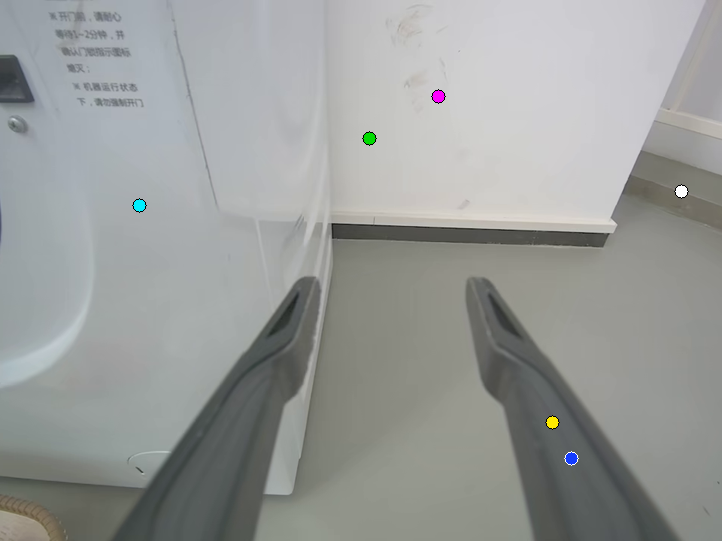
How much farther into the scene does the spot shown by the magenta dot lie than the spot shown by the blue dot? About 64.4 centimetres
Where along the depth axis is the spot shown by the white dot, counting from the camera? About 103.8 centimetres
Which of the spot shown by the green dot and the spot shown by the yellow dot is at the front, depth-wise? The spot shown by the yellow dot
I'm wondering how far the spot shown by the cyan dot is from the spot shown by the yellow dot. About 21.3 centimetres
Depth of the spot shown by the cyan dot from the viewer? About 20.2 centimetres
